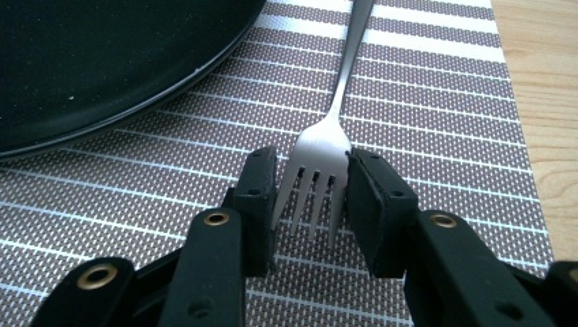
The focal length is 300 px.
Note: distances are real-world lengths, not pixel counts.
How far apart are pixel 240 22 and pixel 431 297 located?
0.386ft

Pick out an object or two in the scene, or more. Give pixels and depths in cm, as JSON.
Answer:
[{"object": "plate", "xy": [102, 61], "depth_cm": 13.0}, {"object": "fork", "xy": [321, 160], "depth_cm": 9.8}, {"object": "mat", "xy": [438, 115], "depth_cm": 13.2}]

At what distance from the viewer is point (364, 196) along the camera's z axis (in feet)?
0.265

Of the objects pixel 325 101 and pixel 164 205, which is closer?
pixel 164 205

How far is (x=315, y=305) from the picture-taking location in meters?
0.095

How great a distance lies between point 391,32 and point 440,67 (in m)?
0.032

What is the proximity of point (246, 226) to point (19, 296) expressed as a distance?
0.082 meters

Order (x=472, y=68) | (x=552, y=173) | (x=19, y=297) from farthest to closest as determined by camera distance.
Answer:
1. (x=472, y=68)
2. (x=552, y=173)
3. (x=19, y=297)

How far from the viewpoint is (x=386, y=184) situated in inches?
2.92

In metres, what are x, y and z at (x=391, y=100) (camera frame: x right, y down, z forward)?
(0.048, -0.029, 0.136)

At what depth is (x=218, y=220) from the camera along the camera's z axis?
0.228 ft

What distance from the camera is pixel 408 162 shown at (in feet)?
0.396

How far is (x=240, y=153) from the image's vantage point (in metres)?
0.120

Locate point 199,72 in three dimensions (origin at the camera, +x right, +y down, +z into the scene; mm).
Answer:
(-31, -32, 105)

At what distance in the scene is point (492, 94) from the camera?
13.9 cm

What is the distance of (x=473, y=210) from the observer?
0.112 meters

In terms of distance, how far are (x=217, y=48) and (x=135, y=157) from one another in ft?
0.177
